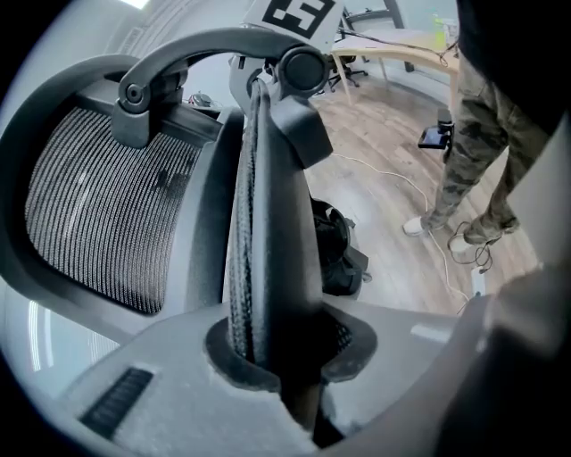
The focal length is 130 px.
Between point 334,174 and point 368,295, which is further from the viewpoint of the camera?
point 334,174

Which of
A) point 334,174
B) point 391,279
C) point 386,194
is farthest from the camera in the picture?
point 334,174

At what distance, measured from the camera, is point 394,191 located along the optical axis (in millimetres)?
841

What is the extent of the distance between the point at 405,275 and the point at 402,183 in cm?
67.0

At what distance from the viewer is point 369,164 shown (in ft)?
3.28

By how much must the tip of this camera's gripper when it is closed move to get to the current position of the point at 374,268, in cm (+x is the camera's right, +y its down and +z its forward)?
(59.4, 22.7, 70.3)

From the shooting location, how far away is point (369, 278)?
78.5cm

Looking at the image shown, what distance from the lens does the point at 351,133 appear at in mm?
1184

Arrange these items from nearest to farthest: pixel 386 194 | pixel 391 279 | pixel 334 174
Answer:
pixel 391 279 → pixel 386 194 → pixel 334 174

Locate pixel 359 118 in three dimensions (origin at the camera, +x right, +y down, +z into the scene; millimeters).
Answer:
(823, -1232, 1157)

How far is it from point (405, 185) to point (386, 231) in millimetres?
399

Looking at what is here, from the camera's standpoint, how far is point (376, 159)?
3.199ft

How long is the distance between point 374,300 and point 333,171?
1.13 meters

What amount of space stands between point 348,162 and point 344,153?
0.13m

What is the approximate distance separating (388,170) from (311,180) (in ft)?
2.34

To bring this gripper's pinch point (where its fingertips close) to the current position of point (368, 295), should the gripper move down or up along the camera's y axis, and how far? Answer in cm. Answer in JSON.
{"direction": "down", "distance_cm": 41.5}

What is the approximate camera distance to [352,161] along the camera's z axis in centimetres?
110.4

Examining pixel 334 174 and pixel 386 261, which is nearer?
pixel 386 261

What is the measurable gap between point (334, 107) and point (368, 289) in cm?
217.4

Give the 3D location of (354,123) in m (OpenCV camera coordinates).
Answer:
(0.753, -1.156, 1.183)

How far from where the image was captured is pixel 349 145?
45.82 inches

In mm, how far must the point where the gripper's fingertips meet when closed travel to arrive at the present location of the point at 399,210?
1067

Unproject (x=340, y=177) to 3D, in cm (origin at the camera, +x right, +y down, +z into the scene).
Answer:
(48.9, -46.1, 114.2)

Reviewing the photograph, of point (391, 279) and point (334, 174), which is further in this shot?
point (334, 174)

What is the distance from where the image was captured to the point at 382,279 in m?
0.76

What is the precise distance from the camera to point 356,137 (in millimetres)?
1135
